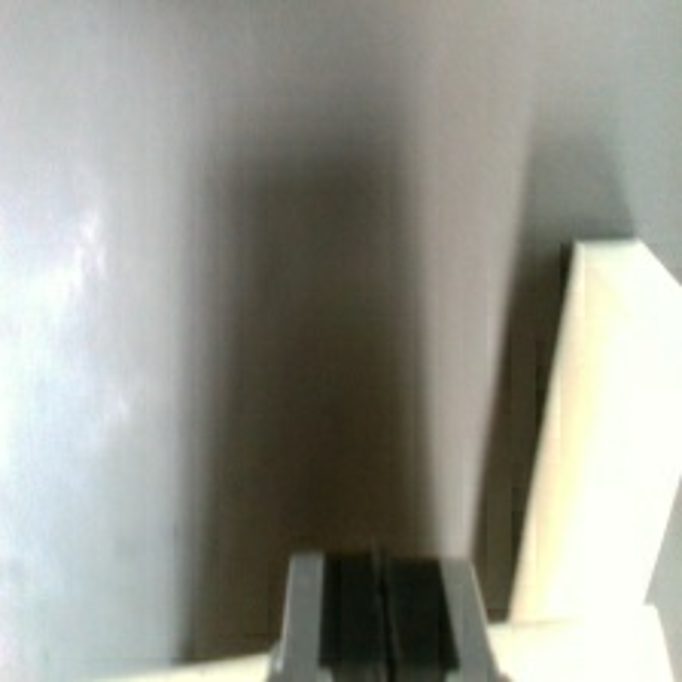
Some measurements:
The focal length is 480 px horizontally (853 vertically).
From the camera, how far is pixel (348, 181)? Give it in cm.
The camera is 11.8 centimeters from pixel (348, 181).
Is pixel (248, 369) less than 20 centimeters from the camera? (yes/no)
yes
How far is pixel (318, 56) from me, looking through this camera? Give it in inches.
It's about 4.2 inches away.
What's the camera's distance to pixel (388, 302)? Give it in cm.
Roughly 13.0 centimeters from the viewpoint.
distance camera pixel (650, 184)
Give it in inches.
Around 5.1 inches.
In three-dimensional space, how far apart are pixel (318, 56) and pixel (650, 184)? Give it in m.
0.091 meters or so.
